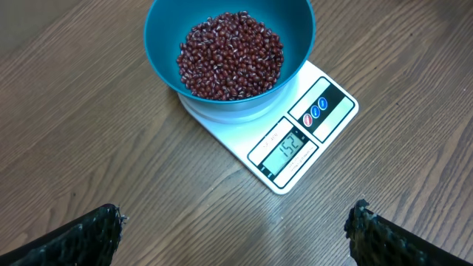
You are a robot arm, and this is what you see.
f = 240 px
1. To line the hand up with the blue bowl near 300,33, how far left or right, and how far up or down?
right: 6.8 cm, up: 5.6 cm
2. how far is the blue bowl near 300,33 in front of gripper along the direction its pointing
20.8 cm
